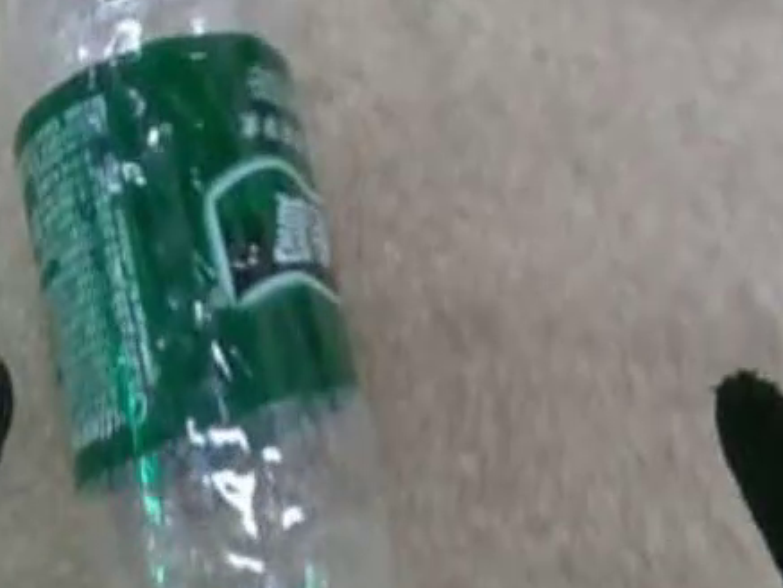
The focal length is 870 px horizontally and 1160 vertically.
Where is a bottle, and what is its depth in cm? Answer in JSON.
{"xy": [223, 434], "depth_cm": 16.6}
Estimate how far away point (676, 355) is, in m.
0.237
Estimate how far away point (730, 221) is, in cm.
24.6
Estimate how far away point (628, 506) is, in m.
0.229
